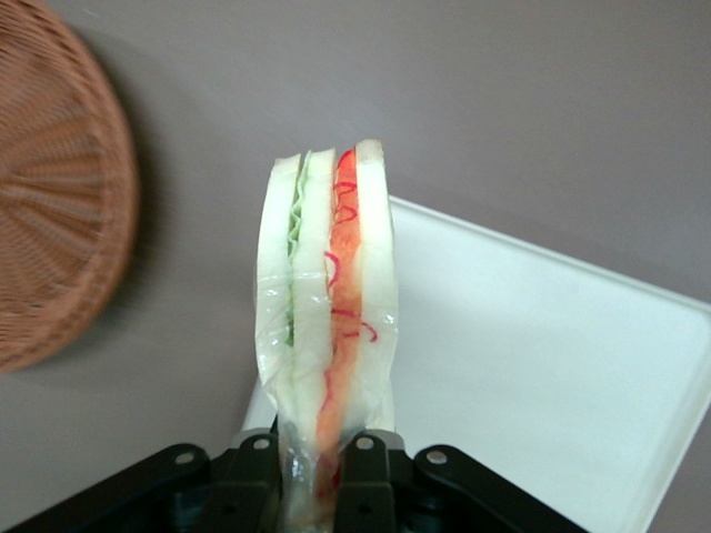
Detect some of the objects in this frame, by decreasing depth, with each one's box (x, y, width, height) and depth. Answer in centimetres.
white rectangular tray: [392, 199, 319, 334], 38.0 cm
brown wicker basket: [0, 0, 138, 372], 33.1 cm

